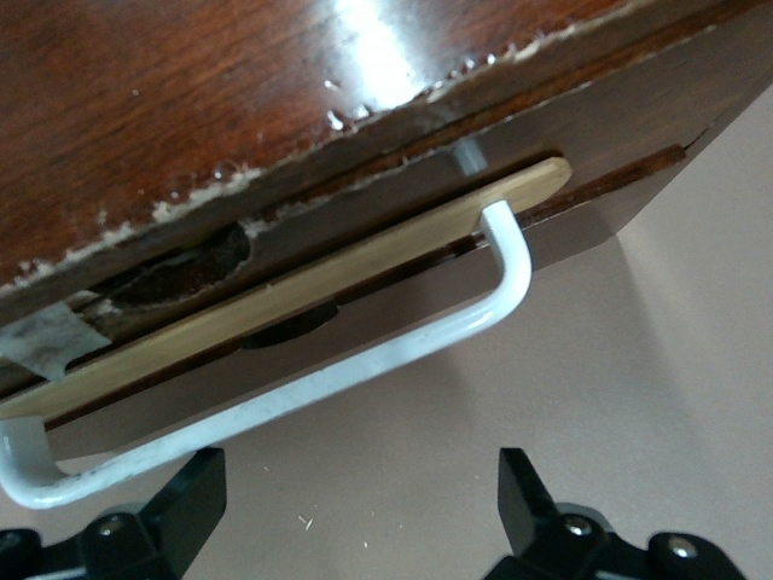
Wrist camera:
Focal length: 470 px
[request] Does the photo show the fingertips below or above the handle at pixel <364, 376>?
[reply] below
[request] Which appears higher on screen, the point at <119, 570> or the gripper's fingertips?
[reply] the gripper's fingertips
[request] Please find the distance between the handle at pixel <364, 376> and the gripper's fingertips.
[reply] 5.4 centimeters
